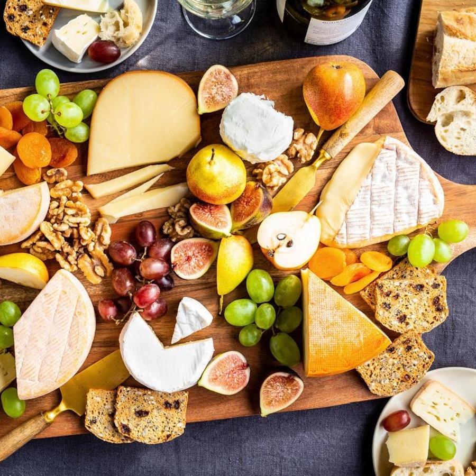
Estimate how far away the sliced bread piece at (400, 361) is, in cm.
76.9
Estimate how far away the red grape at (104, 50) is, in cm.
76.2
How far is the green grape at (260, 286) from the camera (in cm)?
75.0
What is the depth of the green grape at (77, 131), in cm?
75.7
